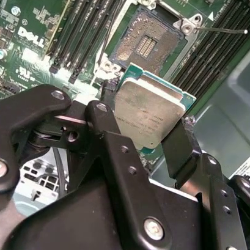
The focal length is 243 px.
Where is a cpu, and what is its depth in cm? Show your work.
Pixel: (146, 115)
Opposite edges: (115, 94), (173, 127)
Size in pixels = √((173 - 115)² + (127 - 94)²) = 67 px
True size ≈ 4.0 cm
Distance from the camera = focal length × true size / size in pixels = 243 × 4.0 / 67 = 14.5 cm
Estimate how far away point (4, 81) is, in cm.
25.2
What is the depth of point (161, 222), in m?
0.066
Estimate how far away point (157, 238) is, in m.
0.062
